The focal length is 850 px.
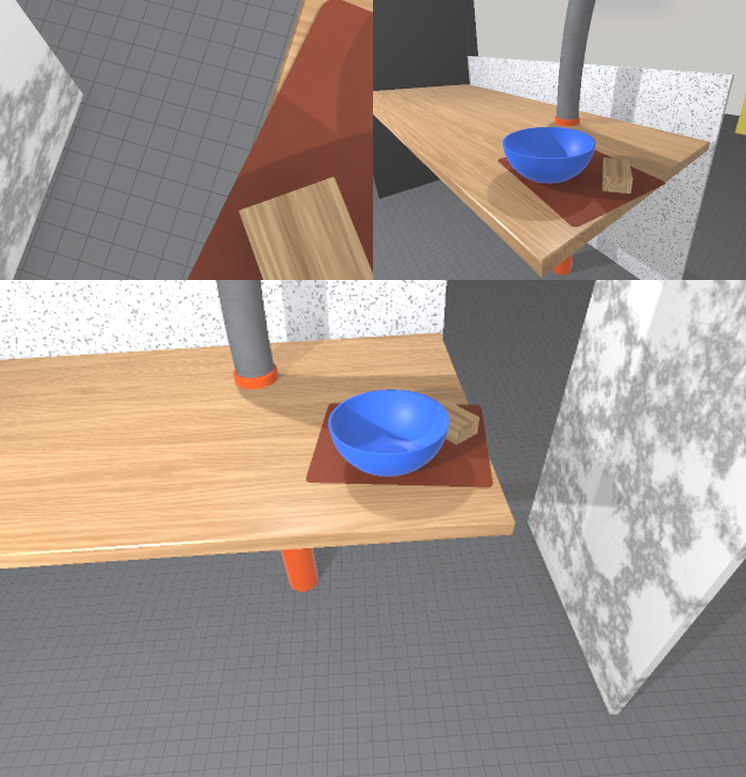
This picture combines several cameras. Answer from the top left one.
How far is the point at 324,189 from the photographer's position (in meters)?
0.42

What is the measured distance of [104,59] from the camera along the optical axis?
1.23 m

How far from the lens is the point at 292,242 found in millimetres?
419

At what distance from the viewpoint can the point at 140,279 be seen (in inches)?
44.69

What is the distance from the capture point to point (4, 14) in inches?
36.06

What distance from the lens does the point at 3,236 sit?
108.4cm

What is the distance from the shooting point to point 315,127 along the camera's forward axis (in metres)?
0.47
